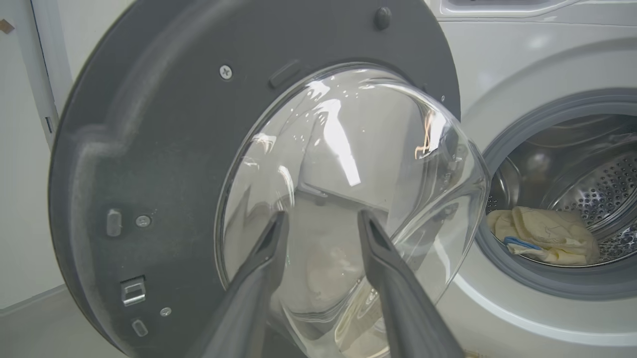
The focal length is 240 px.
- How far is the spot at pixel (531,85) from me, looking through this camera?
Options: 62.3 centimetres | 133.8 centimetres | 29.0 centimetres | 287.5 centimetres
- 29.0 centimetres
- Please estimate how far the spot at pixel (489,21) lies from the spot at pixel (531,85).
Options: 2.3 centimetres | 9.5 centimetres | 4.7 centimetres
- 9.5 centimetres
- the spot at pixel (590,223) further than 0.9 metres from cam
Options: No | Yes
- No
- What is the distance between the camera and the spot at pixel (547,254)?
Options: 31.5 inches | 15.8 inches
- 15.8 inches
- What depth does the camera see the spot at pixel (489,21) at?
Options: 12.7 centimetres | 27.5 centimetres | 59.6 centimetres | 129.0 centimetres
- 27.5 centimetres
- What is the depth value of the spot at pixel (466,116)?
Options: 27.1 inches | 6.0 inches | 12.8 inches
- 12.8 inches
